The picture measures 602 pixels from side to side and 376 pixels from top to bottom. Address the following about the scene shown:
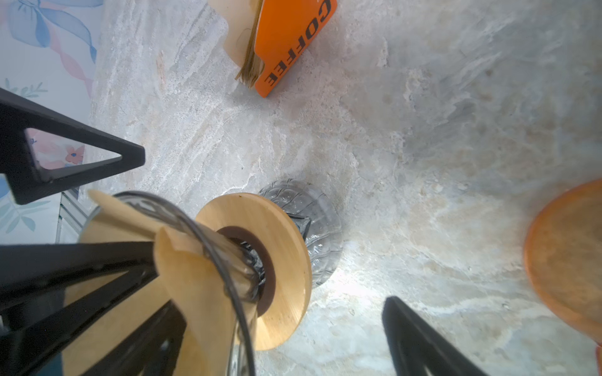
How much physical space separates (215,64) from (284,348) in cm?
35.3

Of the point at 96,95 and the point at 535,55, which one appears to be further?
the point at 96,95

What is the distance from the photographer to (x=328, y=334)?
23.2 centimetres

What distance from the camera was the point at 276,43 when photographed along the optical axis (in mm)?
180

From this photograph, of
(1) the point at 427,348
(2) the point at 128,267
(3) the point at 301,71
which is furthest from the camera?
(3) the point at 301,71

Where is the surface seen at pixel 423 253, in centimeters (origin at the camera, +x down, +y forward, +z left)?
(5.6, 18.9, -12.4)

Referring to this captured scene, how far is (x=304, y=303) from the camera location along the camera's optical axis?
0.123 m

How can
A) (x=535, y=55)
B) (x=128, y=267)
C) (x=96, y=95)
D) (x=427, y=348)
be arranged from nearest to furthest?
1. (x=427, y=348)
2. (x=128, y=267)
3. (x=535, y=55)
4. (x=96, y=95)

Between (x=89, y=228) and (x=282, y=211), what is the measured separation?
0.299ft

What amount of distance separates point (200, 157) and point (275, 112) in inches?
5.09

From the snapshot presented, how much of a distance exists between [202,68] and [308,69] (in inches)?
6.24

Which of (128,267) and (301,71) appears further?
(301,71)

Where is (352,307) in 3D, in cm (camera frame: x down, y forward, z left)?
(11.7, 21.9, -7.0)

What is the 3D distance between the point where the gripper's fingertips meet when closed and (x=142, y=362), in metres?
0.052

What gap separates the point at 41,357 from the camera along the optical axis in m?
0.080

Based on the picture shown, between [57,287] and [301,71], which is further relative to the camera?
[301,71]

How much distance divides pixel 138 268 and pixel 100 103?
46.7 cm

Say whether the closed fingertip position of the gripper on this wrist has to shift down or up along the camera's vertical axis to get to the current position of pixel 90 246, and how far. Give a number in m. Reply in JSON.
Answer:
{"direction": "up", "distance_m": 0.029}

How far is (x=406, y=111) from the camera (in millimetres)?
190

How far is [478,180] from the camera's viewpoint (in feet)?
0.559

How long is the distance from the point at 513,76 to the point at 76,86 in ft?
2.299

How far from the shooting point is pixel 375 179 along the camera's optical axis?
0.204m

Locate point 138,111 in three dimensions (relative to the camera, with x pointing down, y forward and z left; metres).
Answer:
(-0.122, 0.359, 0.249)

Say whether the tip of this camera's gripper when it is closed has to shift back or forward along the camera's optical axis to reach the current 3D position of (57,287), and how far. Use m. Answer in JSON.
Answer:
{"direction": "back", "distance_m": 0.020}

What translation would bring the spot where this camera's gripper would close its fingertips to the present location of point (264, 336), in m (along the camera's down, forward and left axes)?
(0.039, 0.041, 0.012)

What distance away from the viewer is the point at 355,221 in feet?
0.702

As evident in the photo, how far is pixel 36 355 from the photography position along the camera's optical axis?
7.9cm
